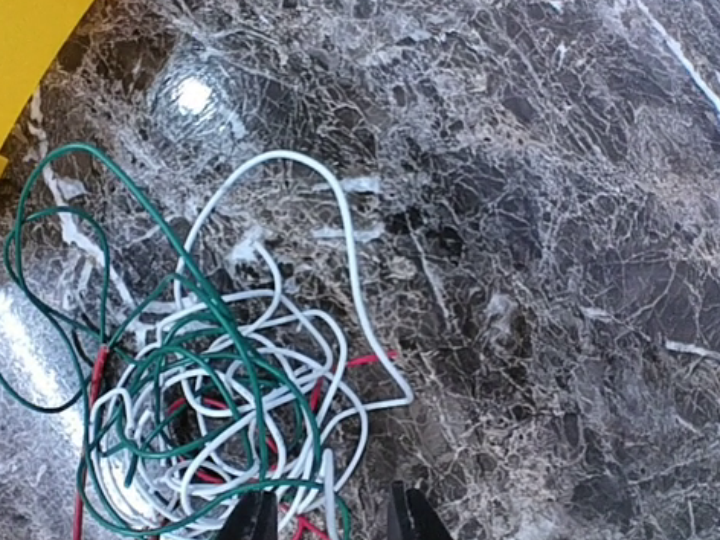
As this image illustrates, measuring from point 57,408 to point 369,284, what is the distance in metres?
0.127

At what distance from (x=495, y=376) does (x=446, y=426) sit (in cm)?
2.4

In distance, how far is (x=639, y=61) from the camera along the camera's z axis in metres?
0.184

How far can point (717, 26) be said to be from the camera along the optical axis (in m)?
0.186

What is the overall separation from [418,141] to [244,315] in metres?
0.085

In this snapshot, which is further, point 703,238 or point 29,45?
point 703,238

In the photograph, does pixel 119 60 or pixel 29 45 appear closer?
pixel 29 45

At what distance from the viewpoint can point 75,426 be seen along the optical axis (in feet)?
0.558

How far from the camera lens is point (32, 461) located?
16.8 centimetres

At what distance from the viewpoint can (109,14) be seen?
7.18 inches

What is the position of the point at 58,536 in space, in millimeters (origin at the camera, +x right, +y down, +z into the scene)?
(-118, 108, 166)

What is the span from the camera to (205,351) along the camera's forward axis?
0.558 feet

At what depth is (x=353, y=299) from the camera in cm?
17.5

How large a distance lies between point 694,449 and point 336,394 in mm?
145

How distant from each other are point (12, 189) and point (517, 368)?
0.205 m

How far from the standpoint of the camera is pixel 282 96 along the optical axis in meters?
0.180

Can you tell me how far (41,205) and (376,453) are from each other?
0.511 ft

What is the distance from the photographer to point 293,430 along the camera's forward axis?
17.1 centimetres

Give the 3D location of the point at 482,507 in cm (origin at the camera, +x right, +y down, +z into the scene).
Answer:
(4.4, 8.4, 17.0)

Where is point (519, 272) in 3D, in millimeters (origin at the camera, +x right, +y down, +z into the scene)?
(55, 1, 176)
